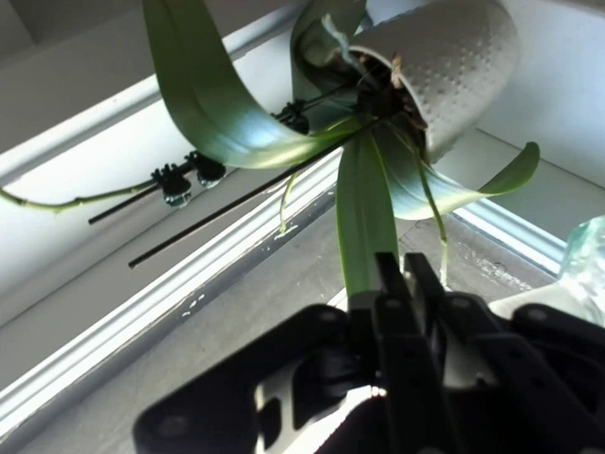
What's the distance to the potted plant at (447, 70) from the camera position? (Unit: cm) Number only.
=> 23.5
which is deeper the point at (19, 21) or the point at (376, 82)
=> point at (19, 21)
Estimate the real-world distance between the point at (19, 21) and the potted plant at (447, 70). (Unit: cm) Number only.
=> 32.9
